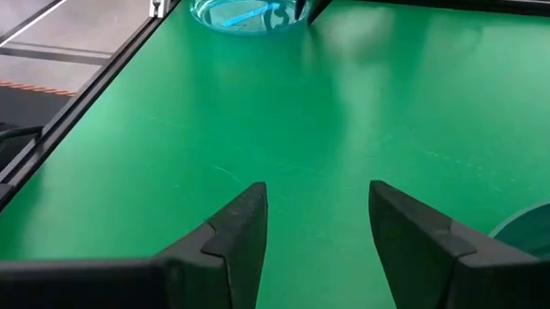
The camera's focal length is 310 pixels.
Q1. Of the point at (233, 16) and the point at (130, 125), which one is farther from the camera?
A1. Of the point at (130, 125) and the point at (233, 16), the more distant from the viewpoint is the point at (233, 16).

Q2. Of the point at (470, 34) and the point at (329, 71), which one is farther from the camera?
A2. Of the point at (329, 71) and the point at (470, 34), the more distant from the viewpoint is the point at (470, 34).

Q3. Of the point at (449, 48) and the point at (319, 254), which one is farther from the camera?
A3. Of the point at (319, 254) and the point at (449, 48), the more distant from the viewpoint is the point at (449, 48).

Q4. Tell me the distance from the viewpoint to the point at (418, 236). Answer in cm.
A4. The point at (418, 236) appears at a camera distance of 7.1cm.

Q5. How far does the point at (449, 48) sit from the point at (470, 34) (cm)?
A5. The point at (449, 48) lies at a distance from the point at (470, 34) of about 6.0cm.

